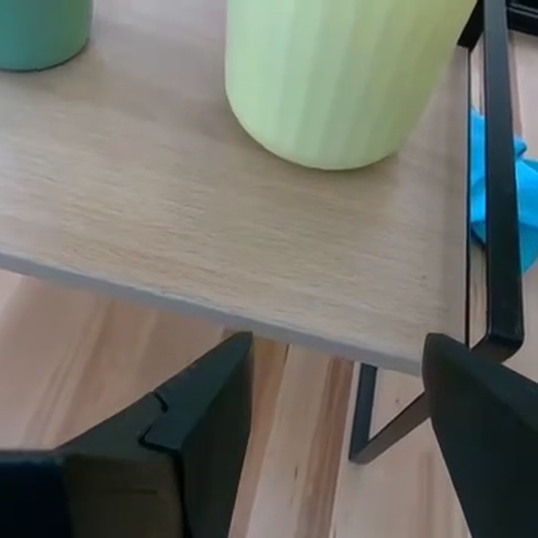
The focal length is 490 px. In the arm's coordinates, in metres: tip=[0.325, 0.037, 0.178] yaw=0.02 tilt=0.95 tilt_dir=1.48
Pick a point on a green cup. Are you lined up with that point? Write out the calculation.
Green cup: at (17, 35)
Spot straight below the gripper: (269, 498)
Error right in the picture ≈ -0.121 m
Error up in the picture ≈ 0.137 m
Picture right, in the arm's axes = (cos(yaw), sin(yaw)) = (cos(0.02), sin(0.02)) = (1.000, 0.020)
Picture up, in the arm's axes = (-sin(yaw), cos(yaw)) = (-0.020, 1.000)
Move = error right × picture right + error up × picture up = -0.121 × (1.000, 0.020) + 0.137 × (-0.020, 1.000) = (-0.124, 0.135) m
New position = tip + move = (0.325, 0.037) + (-0.124, 0.135) = (0.201, 0.172) m
Distance to move = √((-0.124)² + 0.135²) = 0.183 m
Lined up (within 0.02 m)? 0.183 ≥ 0.02, so no
